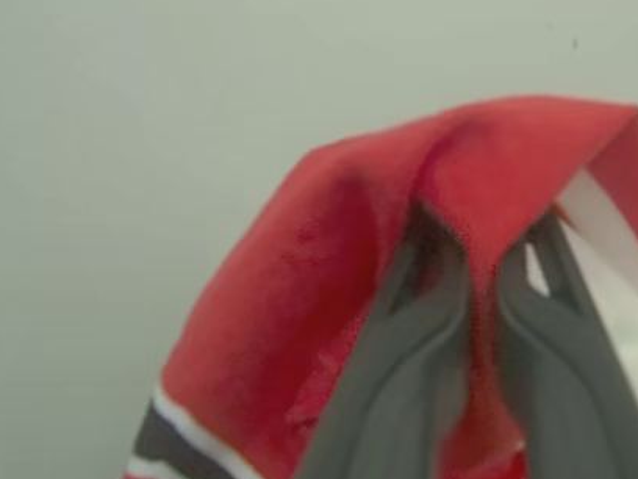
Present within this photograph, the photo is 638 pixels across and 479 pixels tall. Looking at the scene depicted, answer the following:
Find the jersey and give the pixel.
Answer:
(321, 318)

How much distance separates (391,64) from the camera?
0.688 m

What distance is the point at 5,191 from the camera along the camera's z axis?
703 millimetres

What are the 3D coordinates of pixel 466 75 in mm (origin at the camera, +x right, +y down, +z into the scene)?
(136, -151, 697)

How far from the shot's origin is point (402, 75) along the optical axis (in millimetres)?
692

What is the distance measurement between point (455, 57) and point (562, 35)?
0.337 ft

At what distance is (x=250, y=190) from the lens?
70.5 cm

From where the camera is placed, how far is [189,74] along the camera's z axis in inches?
26.82

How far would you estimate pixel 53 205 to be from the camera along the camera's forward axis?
71.0cm

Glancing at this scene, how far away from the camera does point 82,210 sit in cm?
71.4

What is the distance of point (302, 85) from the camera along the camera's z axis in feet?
2.264

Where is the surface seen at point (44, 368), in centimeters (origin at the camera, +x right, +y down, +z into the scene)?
(-24.5, 11.6, 76.1)
